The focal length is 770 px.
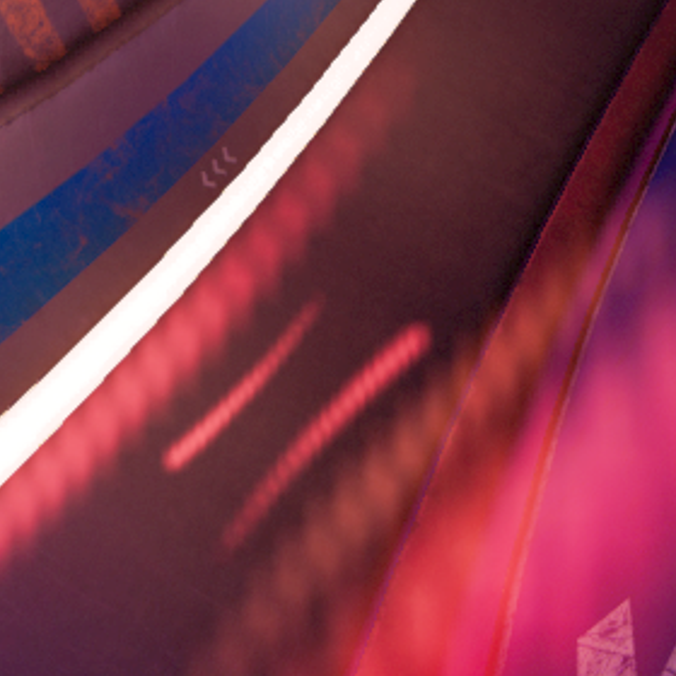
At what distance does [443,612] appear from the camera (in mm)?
13327

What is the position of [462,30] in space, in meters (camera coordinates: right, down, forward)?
(3.56, -8.91, 23.98)

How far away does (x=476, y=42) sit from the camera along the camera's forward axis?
78.5 ft

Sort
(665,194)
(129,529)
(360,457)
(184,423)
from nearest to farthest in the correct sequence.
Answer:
1. (129,529)
2. (184,423)
3. (360,457)
4. (665,194)

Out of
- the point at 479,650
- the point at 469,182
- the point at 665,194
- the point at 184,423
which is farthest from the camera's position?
the point at 469,182

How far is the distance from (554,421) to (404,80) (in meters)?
11.7

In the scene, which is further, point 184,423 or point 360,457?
point 360,457

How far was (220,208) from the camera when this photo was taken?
61.2 feet

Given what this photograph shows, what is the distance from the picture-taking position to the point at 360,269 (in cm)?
1889

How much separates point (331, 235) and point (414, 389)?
4.49 meters

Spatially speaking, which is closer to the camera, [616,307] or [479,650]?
[479,650]

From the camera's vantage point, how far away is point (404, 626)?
1274 cm

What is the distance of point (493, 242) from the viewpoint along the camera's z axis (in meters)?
20.9

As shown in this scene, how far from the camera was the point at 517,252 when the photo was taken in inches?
825

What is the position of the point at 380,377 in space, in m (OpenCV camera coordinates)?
(0.89, 0.94, 17.16)

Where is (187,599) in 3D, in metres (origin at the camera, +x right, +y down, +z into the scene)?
(-2.43, 4.22, 11.90)

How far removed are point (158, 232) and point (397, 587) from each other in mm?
8856

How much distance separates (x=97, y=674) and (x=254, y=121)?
13.7 meters

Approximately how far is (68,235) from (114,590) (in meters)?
6.98

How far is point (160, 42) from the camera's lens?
16.6 meters

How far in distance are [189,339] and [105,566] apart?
17.8 feet

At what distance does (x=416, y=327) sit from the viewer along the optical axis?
18.5 metres

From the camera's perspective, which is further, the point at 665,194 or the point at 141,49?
the point at 665,194
